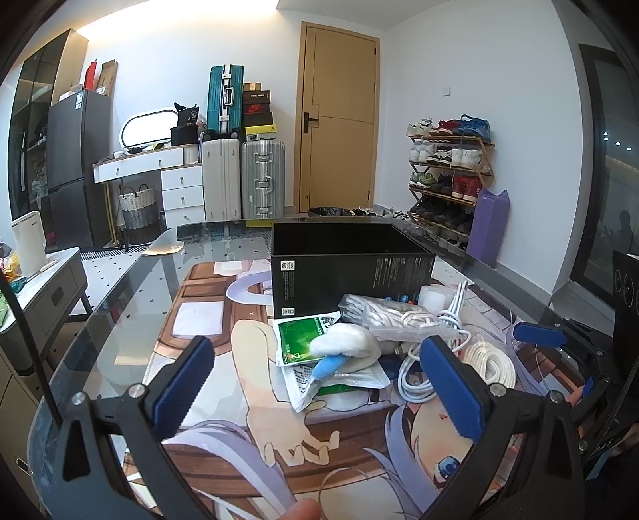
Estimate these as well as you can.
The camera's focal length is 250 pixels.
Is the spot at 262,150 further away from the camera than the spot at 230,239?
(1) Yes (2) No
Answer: 1
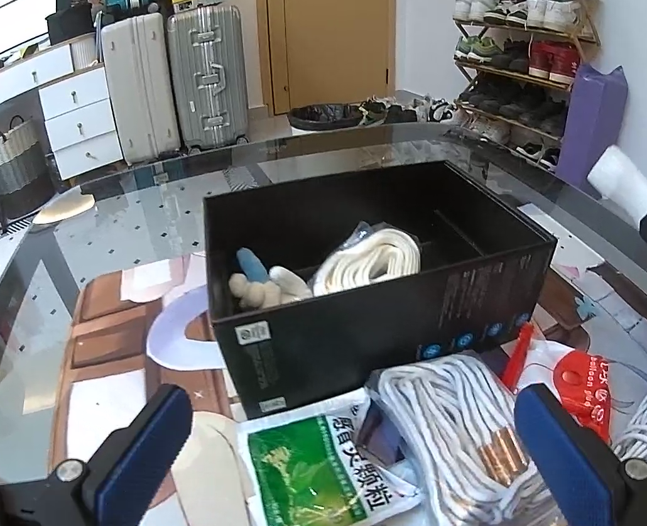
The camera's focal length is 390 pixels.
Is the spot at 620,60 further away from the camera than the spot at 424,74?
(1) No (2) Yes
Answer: 1
